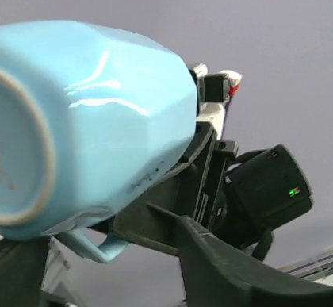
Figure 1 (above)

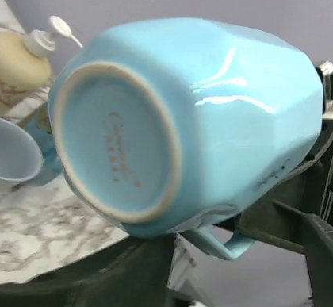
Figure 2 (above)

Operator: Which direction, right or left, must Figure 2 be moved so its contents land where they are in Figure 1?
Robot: Left.
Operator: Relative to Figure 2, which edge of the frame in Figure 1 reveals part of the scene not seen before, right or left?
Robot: Right.
